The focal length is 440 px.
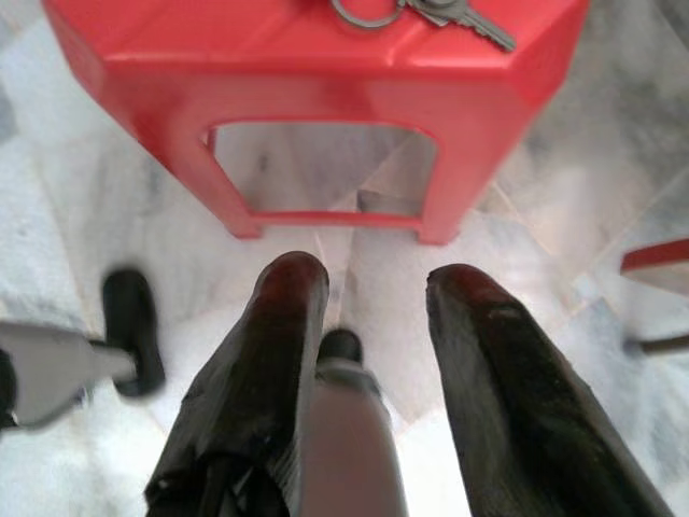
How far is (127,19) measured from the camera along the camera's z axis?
8.11 inches

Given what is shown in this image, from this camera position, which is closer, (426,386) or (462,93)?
(462,93)

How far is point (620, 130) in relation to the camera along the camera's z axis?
636mm

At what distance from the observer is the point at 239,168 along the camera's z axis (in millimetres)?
643

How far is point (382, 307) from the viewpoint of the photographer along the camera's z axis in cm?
63.1

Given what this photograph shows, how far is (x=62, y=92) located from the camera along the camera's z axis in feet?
2.175

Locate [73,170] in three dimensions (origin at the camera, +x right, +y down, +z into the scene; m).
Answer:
(-0.407, -0.128, 0.655)

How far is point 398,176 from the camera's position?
2.102ft

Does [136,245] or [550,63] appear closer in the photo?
[550,63]

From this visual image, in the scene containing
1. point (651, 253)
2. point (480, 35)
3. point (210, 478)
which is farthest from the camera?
point (651, 253)

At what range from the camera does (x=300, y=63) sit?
20.1 centimetres

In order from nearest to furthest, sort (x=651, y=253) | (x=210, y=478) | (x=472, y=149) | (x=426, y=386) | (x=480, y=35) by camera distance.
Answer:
(x=210, y=478) < (x=480, y=35) < (x=472, y=149) < (x=651, y=253) < (x=426, y=386)

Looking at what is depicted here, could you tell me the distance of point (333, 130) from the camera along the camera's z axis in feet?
2.117

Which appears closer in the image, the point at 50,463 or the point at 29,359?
the point at 29,359

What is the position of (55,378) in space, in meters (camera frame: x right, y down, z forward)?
(-0.269, 0.117, 0.406)

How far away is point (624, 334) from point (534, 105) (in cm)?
53.7

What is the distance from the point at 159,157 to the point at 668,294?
699 millimetres

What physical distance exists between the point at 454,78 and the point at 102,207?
60.9 centimetres

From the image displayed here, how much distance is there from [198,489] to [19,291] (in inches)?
28.53

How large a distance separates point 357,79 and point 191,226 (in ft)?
1.627

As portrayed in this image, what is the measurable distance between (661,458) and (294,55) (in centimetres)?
74.5

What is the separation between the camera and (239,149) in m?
0.644

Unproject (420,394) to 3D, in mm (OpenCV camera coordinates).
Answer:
(115, 202, 622)
